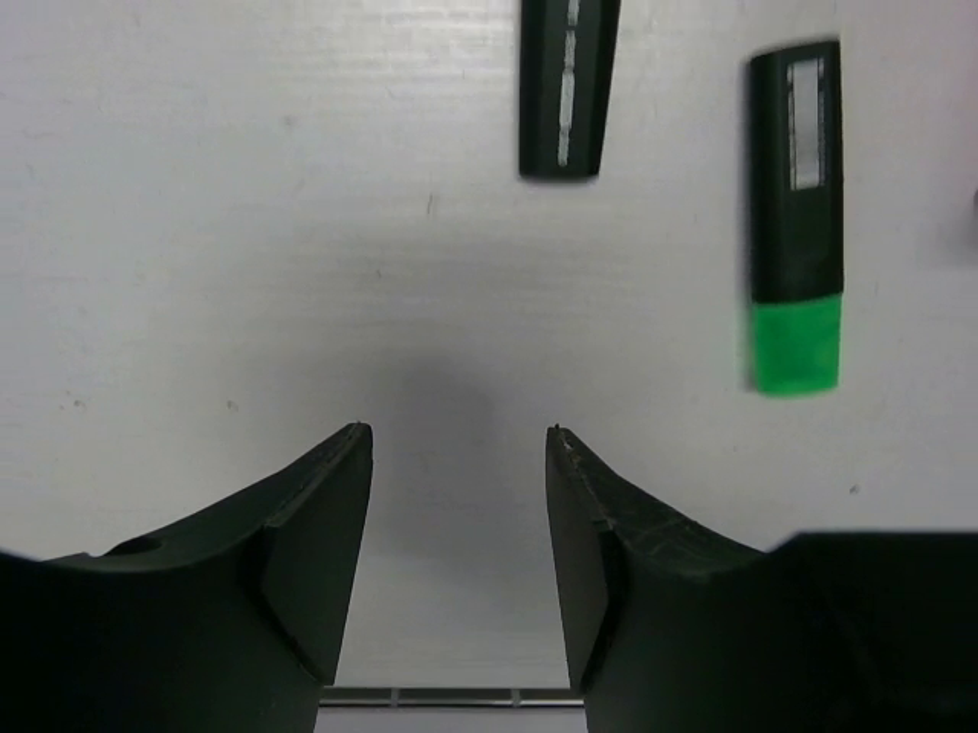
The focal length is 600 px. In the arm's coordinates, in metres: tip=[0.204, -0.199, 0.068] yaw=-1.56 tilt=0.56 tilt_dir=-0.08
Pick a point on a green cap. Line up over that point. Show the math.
Green cap: at (796, 345)
Spot straight below the gripper: (453, 365)
Offset right in the picture ≈ 0.107 m
Offset up in the picture ≈ 0.011 m
Picture right, in the arm's axes = (cos(yaw), sin(yaw)) = (cos(-1.56), sin(-1.56)) = (0.011, -1.000)
Picture up, in the arm's axes = (-sin(yaw), cos(yaw)) = (1.000, 0.011)
Move = offset right · picture right + offset up · picture up = 0.107 · (0.011, -1.000) + 0.011 · (1.000, 0.011) = (0.012, -0.107) m
Goal = tip + move = (0.204, -0.199) + (0.012, -0.107) = (0.216, -0.306) m
Length of the move = √(0.012² + (-0.107)²) = 0.108 m
Lined up before the move (within 0.02 m)? 0.108 ≥ 0.02, so no
